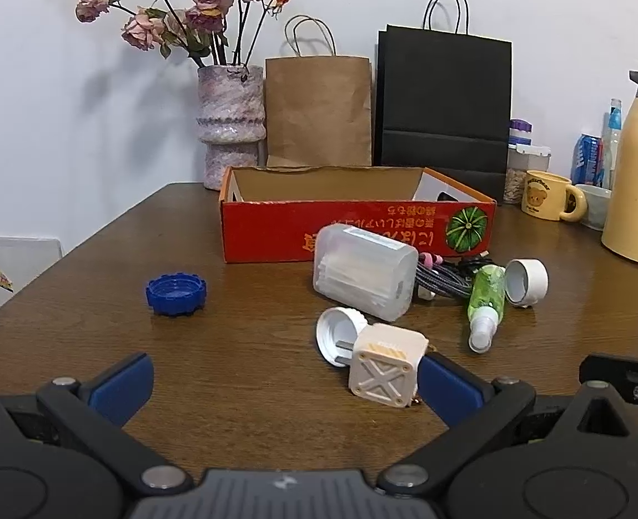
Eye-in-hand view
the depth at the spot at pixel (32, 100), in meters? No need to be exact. The camera is 0.81 m from the spot at pixel (32, 100).
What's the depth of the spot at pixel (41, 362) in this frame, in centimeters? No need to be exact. It's about 26 cm away.
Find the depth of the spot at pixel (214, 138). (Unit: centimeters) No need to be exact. It's about 73 cm away.
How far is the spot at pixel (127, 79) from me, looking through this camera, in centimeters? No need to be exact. The depth is 81 cm.
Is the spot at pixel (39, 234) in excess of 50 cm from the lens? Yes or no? yes
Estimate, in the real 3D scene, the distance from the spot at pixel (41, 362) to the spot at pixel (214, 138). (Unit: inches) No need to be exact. It comes to 22 in.
